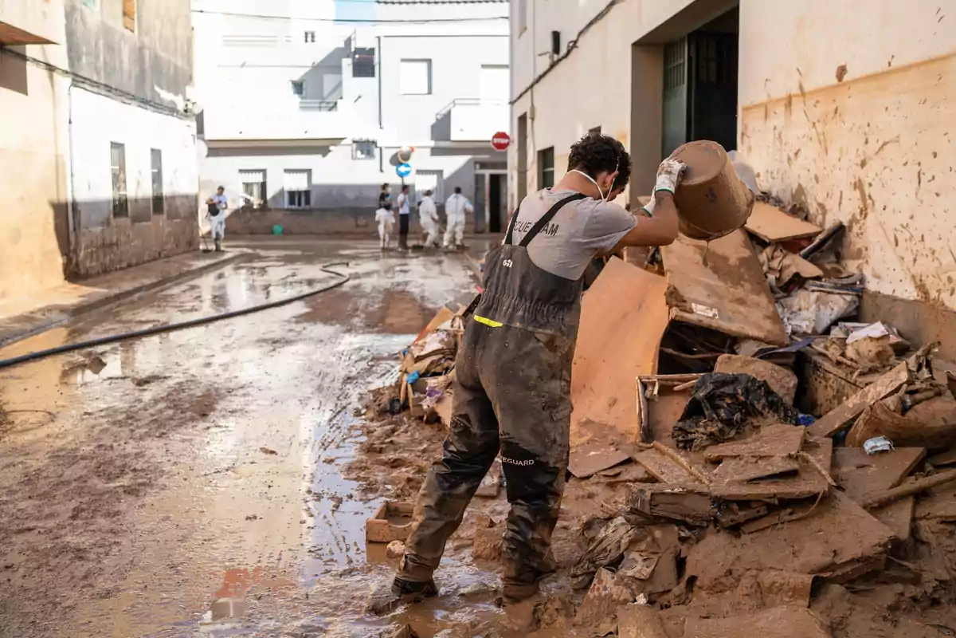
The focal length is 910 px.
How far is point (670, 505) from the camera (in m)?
3.738
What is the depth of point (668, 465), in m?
4.430
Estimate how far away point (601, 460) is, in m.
5.113
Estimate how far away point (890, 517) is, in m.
3.656
